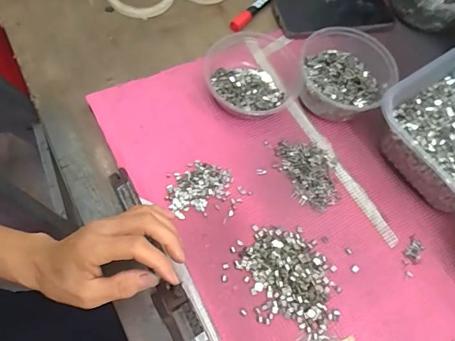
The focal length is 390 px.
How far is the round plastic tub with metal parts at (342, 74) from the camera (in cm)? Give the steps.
Edge pixels: (301, 74), (398, 74)
Real span ~ 11.7 cm
Apparent span = 398 - 301 = 97 px
Distance = focal length * real span / apparent span = 390 * 11.7 / 97 = 47.0 cm
